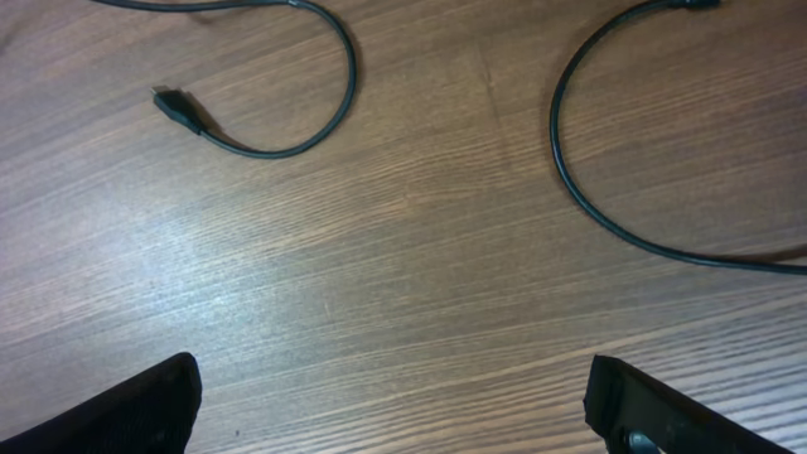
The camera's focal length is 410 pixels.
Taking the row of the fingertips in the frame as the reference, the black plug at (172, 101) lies above it.
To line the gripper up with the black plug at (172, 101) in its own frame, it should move 17 cm left and 3 cm up.
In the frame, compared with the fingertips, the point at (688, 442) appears lower.
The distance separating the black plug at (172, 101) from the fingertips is 30 cm.
